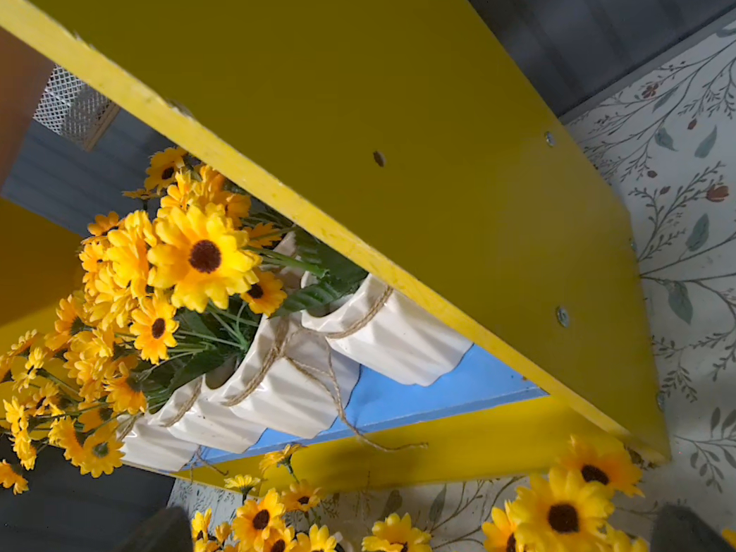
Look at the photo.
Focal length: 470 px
Measure the surface at (103, 58) to the surface at (486, 387), straight line.
[A] 0.216 m
[B] 0.126 m
A
Give me the depth of the surface at (730, 419).
[A] 0.143 m
[B] 0.274 m
B
Tell me the distance from the camera to the surface at (486, 387).
[A] 0.258 m
[B] 0.058 m
[C] 0.028 m
[D] 0.123 m
A
How long would a straight line from the surface at (555, 23) to the surface at (540, 392) be?
[A] 0.617 m
[B] 0.405 m
[C] 0.266 m
B
Which sits further from the lens, the surface at (103, 58) or the surface at (555, 23)?
[A] the surface at (555, 23)
[B] the surface at (103, 58)
A
What's the camera's distance to the surface at (522, 180)?
[A] 0.264 m
[B] 0.123 m
A
